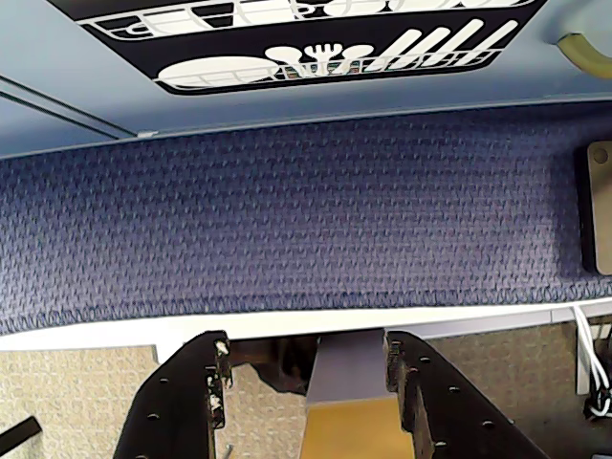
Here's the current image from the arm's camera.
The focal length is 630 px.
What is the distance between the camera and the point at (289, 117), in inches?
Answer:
Around 11.8 inches
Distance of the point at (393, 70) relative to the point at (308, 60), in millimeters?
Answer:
Around 37 millimeters
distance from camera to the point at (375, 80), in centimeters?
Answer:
Around 25.6 centimeters
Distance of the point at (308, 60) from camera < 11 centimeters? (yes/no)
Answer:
No
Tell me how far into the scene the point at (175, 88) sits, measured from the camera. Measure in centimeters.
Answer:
Around 24.3 centimeters
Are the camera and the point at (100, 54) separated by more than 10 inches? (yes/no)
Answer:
No
